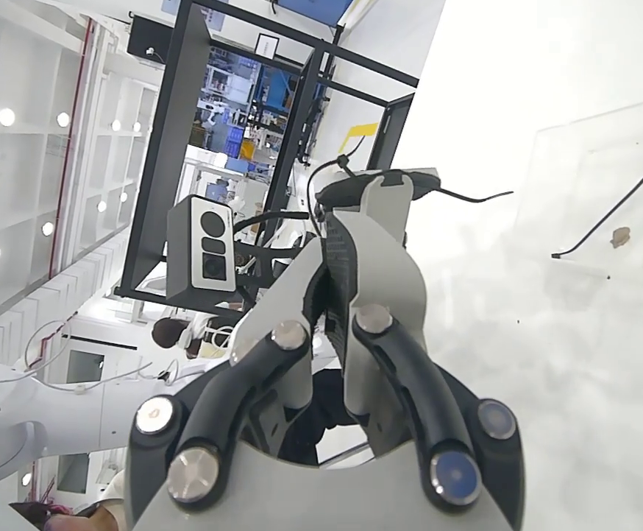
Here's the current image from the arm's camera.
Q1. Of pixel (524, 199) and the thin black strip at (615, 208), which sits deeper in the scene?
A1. pixel (524, 199)

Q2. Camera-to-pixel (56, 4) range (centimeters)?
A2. 210.1 cm

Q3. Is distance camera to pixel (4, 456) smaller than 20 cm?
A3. nope

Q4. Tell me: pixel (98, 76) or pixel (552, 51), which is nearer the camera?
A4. pixel (552, 51)

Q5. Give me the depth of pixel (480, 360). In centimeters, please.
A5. 32.1 cm

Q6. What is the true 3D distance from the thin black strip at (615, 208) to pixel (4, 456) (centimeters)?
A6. 63.5 cm

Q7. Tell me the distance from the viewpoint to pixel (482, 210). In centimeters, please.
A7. 34.6 cm

